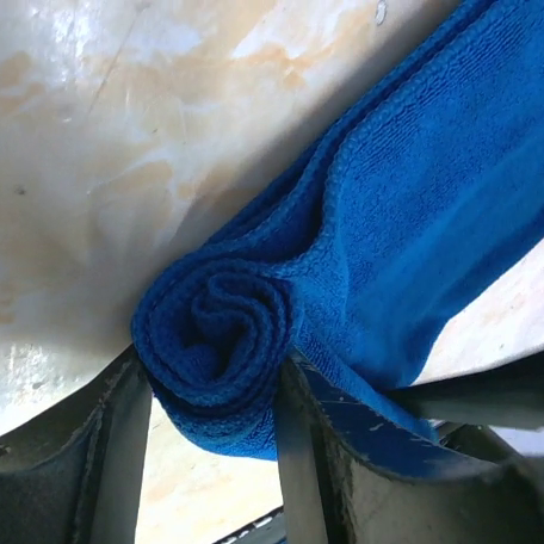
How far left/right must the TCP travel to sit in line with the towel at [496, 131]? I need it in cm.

right 9.5 centimetres

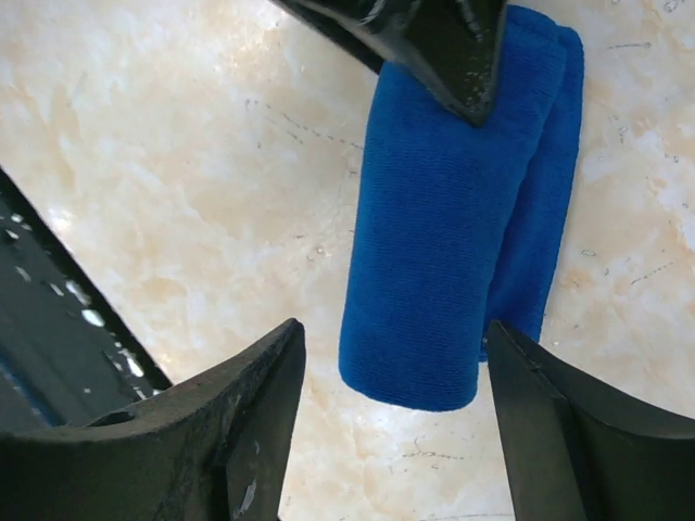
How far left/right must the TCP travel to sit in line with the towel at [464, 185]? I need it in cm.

right 2.3 centimetres

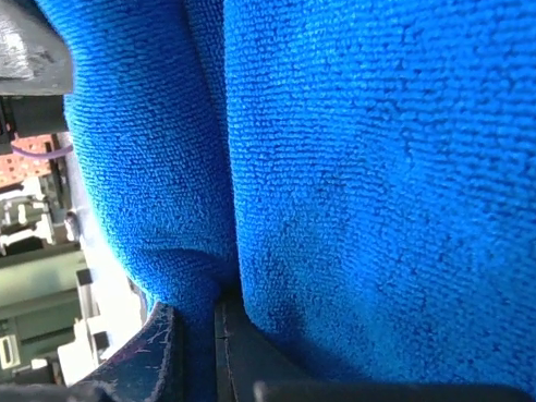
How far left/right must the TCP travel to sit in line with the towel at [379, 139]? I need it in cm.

right 2.9 centimetres

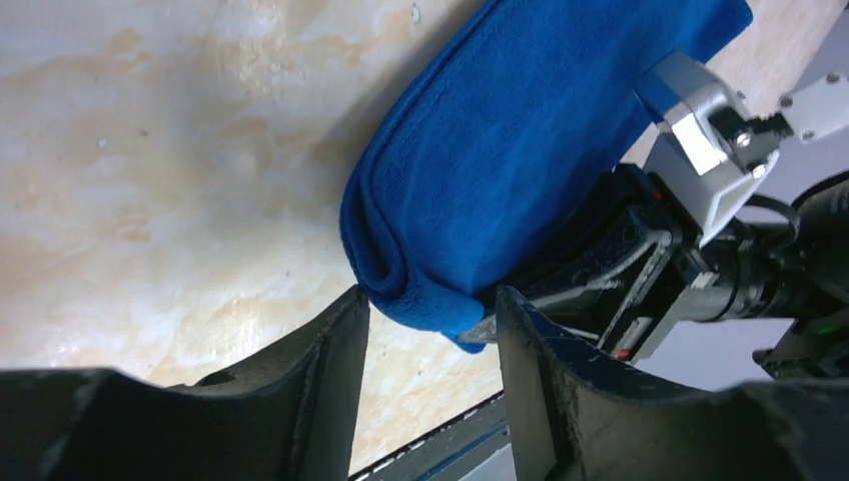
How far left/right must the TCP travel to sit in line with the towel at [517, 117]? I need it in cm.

right 3.9 centimetres

